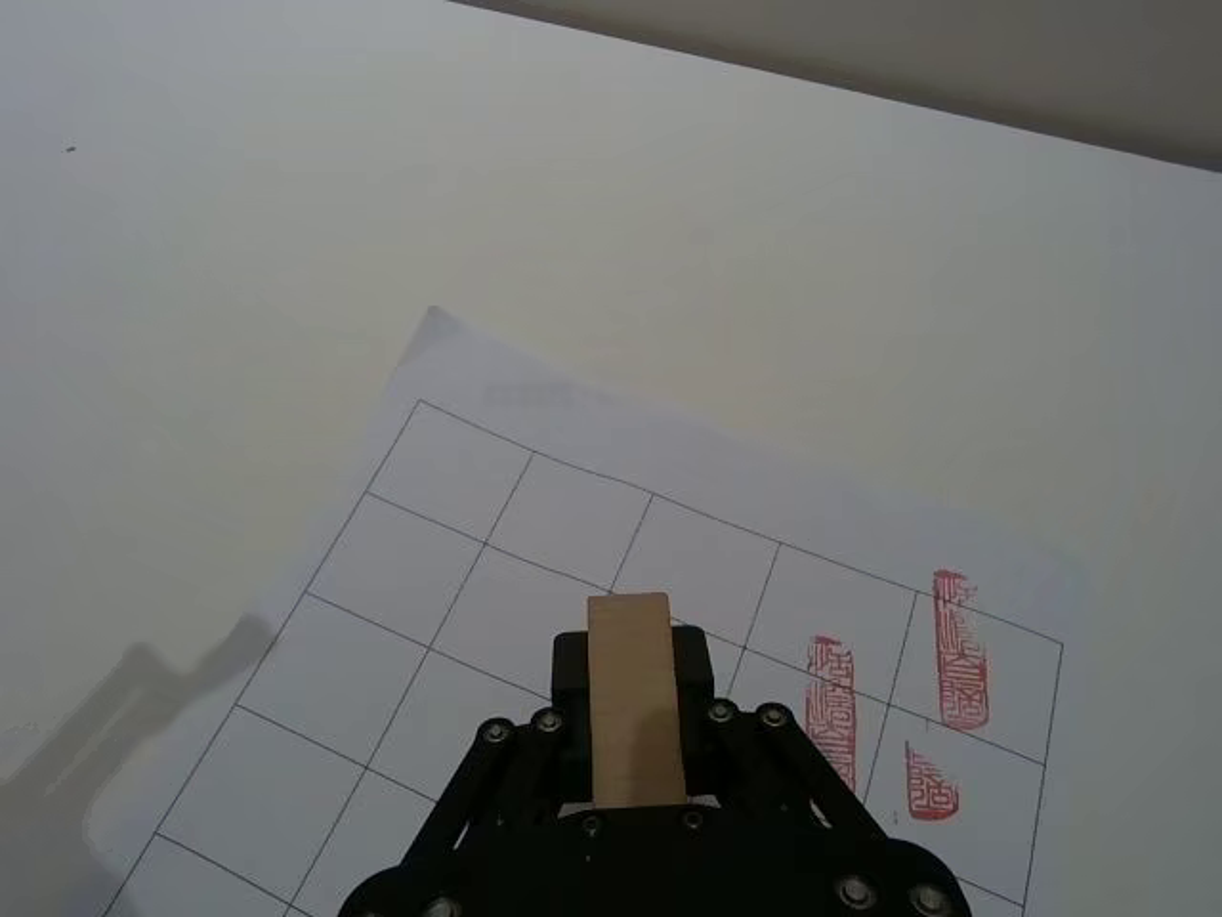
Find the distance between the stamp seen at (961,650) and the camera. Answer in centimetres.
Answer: That's 20.5 centimetres.
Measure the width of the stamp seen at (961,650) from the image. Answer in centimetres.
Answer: Probably around 1.3 centimetres.
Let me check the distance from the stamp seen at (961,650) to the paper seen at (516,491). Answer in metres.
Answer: Around 0.133 metres, point to point.
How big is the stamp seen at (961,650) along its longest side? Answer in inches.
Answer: About 1.6 inches.
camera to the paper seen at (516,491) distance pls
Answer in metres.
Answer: About 0.228 metres from the camera.
